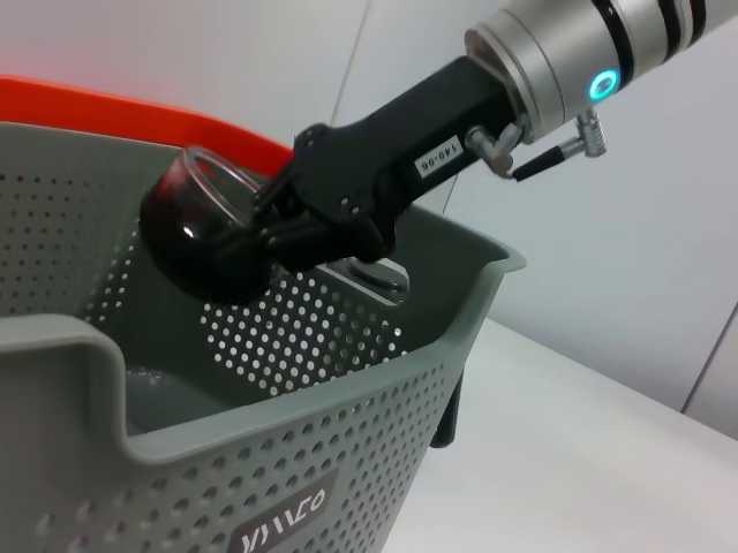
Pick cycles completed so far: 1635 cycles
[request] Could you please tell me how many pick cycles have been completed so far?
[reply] 1635 cycles
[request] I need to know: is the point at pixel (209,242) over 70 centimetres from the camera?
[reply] No.
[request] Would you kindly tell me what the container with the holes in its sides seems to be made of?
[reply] Moulded plastic
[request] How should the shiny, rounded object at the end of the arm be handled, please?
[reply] Grip it gently but securely and set it down slowly, as it may be breakable.
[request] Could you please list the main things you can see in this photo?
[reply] There is a grey perforated basket with an orange edge behind it, a silver and black robot arm, a dark rounded object at its gripper, a white surface and a pale wall.
